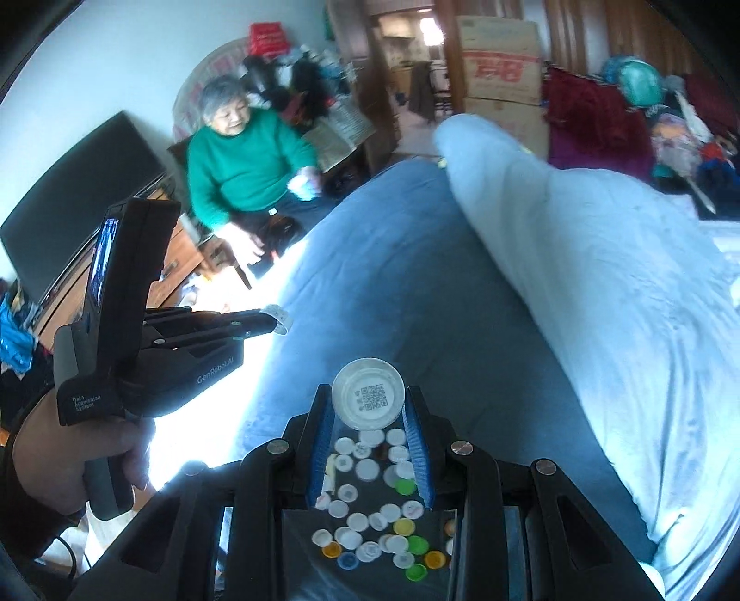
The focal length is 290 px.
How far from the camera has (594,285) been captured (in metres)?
0.473

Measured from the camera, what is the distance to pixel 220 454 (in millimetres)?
465

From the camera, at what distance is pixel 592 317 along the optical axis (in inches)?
17.32

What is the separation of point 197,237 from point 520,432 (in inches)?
53.00

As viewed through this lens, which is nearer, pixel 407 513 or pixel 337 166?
pixel 407 513

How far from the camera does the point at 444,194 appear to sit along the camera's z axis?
0.871m

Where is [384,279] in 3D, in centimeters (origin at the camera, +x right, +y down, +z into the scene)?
(4.8, -9.6, 67.5)

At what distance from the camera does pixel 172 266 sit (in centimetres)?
98.8

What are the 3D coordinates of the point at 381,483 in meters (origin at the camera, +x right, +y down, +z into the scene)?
(0.027, 0.256, 0.393)

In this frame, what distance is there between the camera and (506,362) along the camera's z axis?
48.6cm

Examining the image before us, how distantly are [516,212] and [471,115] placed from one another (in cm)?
54.6

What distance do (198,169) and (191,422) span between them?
3.121ft

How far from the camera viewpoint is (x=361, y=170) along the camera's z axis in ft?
5.760

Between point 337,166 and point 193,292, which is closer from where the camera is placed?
point 193,292

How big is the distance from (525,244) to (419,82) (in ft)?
10.118

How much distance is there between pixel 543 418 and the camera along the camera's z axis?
0.406 metres

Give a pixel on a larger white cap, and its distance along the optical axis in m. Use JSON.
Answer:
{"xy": [369, 399], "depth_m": 0.130}

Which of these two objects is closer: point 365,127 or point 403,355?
point 403,355
